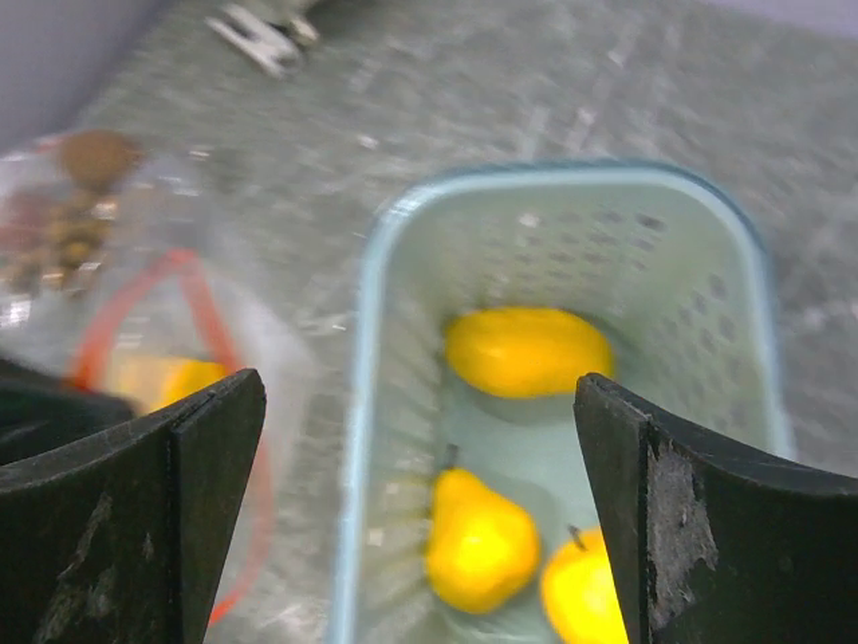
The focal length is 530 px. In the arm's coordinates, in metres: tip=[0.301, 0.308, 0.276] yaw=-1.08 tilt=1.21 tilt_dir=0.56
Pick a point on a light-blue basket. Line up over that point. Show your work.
Light-blue basket: at (636, 247)
Spot straight below the gripper: (489, 449)
Error right in the image ≈ 0.096 m
Error up in the image ≈ 0.108 m
Image right, in the arm's axes = (cos(yaw), sin(yaw)) = (cos(-1.08), sin(-1.08)) = (0.471, -0.882)
Image up, in the arm's axes = (-sin(yaw), cos(yaw)) = (0.882, 0.471)
Move = error right · image right + error up · image up = 0.096 · (0.471, -0.882) + 0.108 · (0.882, 0.471) = (0.140, -0.034) m
New position = tip + move = (0.301, 0.308) + (0.140, -0.034) = (0.441, 0.274) m
Length of the move = √(0.140² + (-0.034)²) = 0.144 m
Already lined up (within 0.02 m)? 0.144 ≥ 0.02, so no
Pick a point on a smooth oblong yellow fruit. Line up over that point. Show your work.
Smooth oblong yellow fruit: at (511, 352)
Spot straight below the gripper: (489, 449)
Error right in the image ≈ 0.020 m
Error up in the image ≈ 0.062 m
Image right, in the arm's axes = (cos(yaw), sin(yaw)) = (cos(-1.08), sin(-1.08)) = (0.471, -0.882)
Image up, in the arm's axes = (-sin(yaw), cos(yaw)) = (0.882, 0.471)
Move = error right · image right + error up · image up = 0.020 · (0.471, -0.882) + 0.062 · (0.882, 0.471) = (0.064, 0.012) m
New position = tip + move = (0.301, 0.308) + (0.064, 0.012) = (0.365, 0.320) m
Length of the move = √(0.064² + 0.012²) = 0.065 m
Already lined up (within 0.02 m)? 0.065 ≥ 0.02, so no
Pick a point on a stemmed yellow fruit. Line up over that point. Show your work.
Stemmed yellow fruit: at (484, 540)
Spot straight below the gripper: (489, 449)
Error right in the image ≈ 0.001 m
Error up in the image ≈ -0.058 m
Image right, in the arm's axes = (cos(yaw), sin(yaw)) = (cos(-1.08), sin(-1.08)) = (0.471, -0.882)
Image up, in the arm's axes = (-sin(yaw), cos(yaw)) = (0.882, 0.471)
Move = error right · image right + error up · image up = 0.001 · (0.471, -0.882) + (-0.058) · (0.882, 0.471) = (-0.051, -0.028) m
New position = tip + move = (0.301, 0.308) + (-0.051, -0.028) = (0.250, 0.280) m
Length of the move = √((-0.051)² + (-0.028)²) = 0.058 m
Already lined up (within 0.02 m)? 0.058 ≥ 0.02, so no
